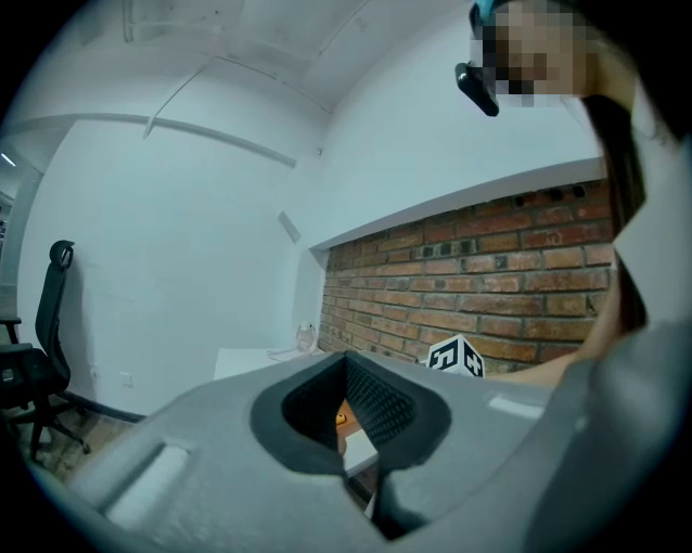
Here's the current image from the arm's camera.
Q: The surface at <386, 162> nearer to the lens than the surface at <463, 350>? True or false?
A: False
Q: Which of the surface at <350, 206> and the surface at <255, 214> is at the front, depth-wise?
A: The surface at <350, 206>
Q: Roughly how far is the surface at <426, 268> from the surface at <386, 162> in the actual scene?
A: 46.2 centimetres
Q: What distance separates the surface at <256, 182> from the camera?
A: 101.2 centimetres
